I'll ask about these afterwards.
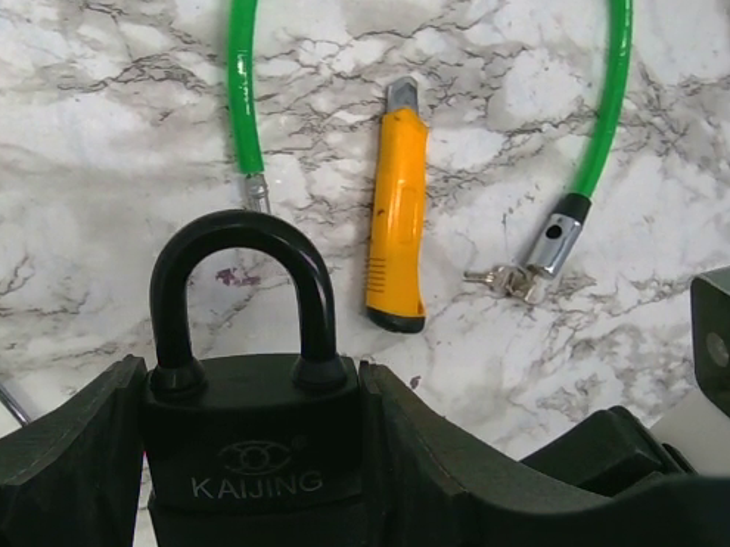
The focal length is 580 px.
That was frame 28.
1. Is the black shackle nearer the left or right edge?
left
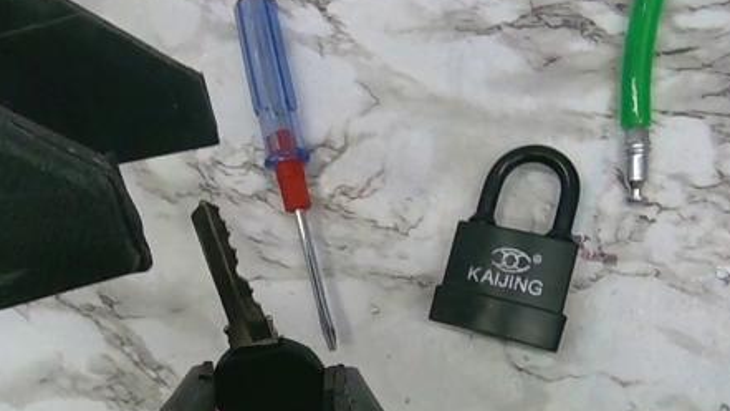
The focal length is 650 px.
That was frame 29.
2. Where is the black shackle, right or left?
right
